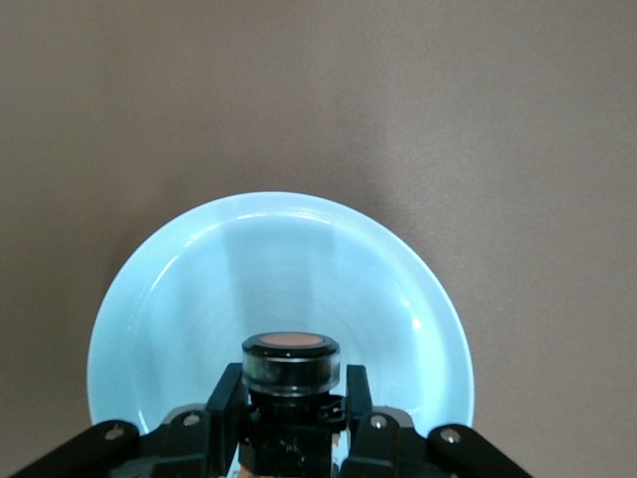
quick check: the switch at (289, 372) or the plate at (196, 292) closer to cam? That's the switch.
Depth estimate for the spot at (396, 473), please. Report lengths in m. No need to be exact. Somewhere near 0.09 metres.
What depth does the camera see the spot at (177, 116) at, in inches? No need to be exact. I'd estimate 8 inches.
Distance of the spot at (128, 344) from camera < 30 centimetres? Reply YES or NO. YES
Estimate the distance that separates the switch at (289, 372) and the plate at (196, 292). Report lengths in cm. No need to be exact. Looks like 10 centimetres.
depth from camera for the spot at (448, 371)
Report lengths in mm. That's 193 millimetres.
